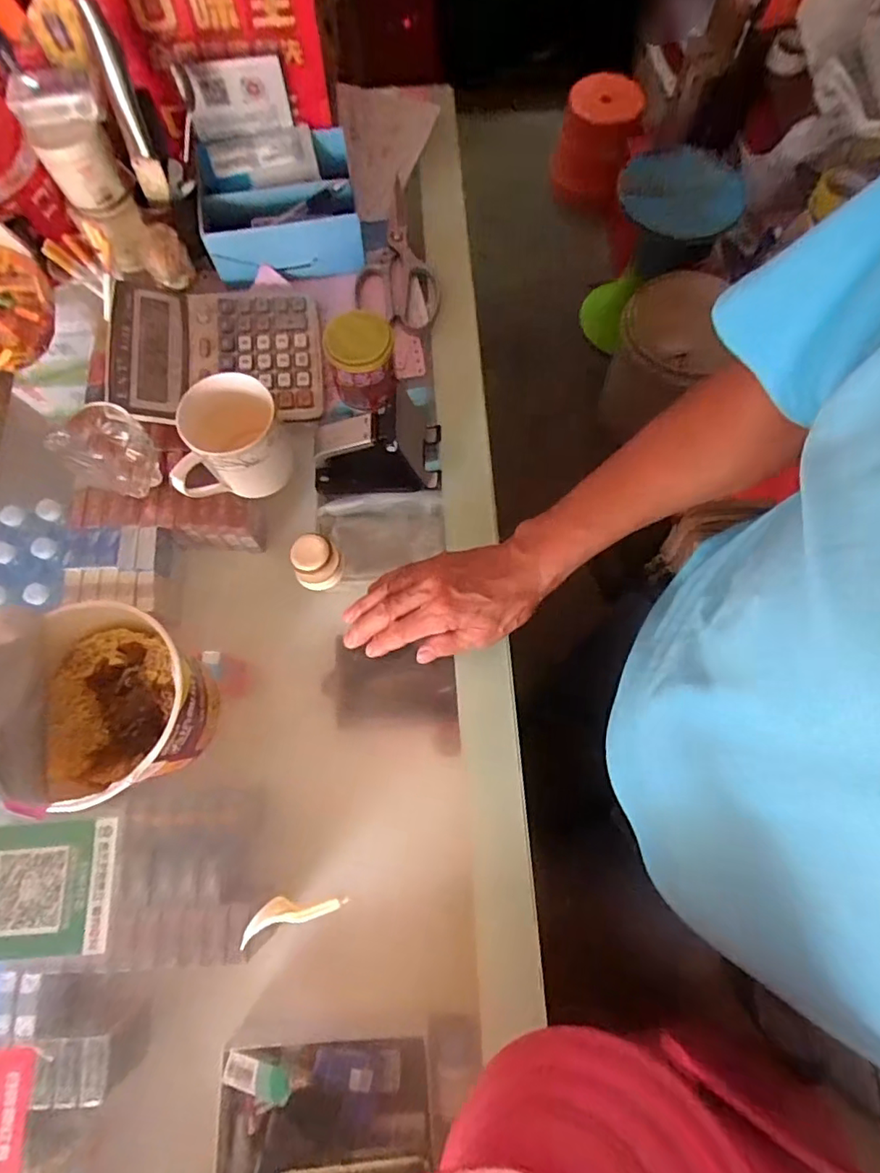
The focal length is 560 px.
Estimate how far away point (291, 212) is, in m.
0.546
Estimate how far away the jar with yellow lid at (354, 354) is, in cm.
52.0
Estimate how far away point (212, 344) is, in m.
0.533
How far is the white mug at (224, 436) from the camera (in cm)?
49.7
